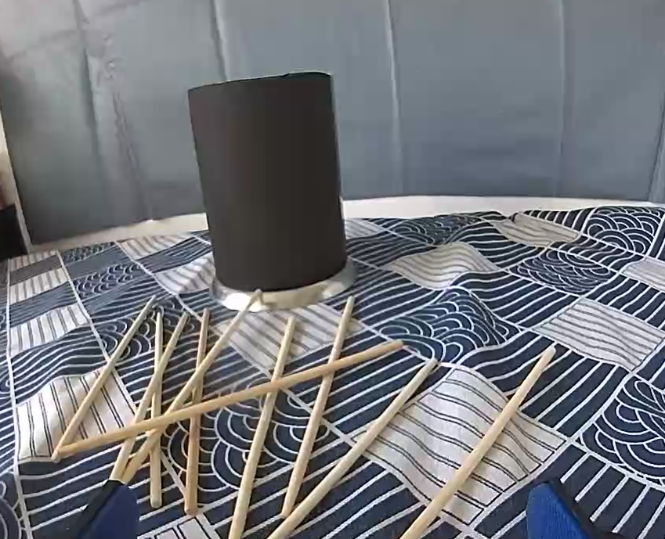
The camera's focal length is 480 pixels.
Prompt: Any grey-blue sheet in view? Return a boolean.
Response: True

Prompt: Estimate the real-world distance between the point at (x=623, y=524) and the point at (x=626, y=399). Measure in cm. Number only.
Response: 8.5

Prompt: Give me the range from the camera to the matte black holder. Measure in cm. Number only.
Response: 32.3

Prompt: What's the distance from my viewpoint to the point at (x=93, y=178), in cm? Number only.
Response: 63.1

